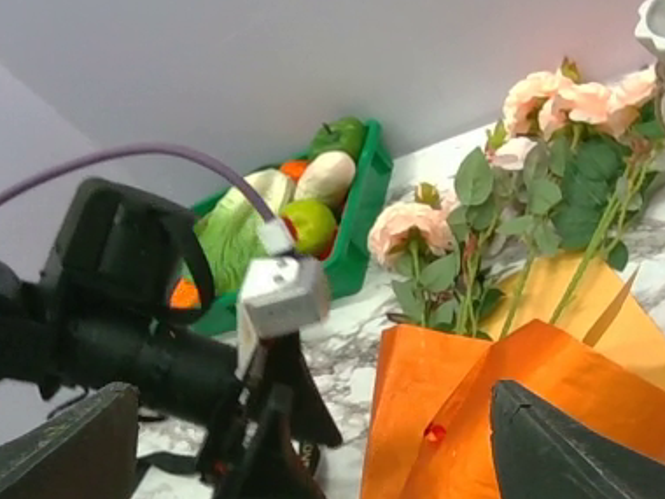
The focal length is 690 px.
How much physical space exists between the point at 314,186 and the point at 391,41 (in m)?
0.182

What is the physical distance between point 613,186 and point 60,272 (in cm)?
44.9

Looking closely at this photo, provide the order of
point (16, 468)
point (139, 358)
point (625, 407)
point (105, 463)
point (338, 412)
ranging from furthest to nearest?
1. point (338, 412)
2. point (139, 358)
3. point (625, 407)
4. point (105, 463)
5. point (16, 468)

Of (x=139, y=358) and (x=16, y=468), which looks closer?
(x=16, y=468)

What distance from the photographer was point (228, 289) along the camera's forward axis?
2.674ft

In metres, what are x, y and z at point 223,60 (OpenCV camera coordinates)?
(-0.134, -0.230, 0.865)

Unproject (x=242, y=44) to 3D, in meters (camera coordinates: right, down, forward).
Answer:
(-0.107, -0.242, 0.841)

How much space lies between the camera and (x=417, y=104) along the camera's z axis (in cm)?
83.8

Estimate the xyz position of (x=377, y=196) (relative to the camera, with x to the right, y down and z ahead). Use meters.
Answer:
(0.053, -0.061, 0.826)

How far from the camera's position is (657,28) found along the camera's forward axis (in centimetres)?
33.9

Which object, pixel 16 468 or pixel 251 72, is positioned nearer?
pixel 16 468

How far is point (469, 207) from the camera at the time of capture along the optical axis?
634mm

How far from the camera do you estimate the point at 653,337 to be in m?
0.493

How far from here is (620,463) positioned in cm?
9.3

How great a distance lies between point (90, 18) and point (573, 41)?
1.873ft

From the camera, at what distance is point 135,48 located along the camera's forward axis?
34.97 inches

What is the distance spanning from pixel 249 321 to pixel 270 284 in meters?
0.025

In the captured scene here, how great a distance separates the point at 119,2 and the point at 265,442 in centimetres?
64.4

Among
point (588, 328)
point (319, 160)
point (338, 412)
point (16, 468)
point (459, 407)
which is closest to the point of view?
point (16, 468)

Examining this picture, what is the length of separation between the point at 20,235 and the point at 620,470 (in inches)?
37.73

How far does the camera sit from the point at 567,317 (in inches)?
21.78

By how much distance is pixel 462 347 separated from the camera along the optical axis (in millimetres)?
520
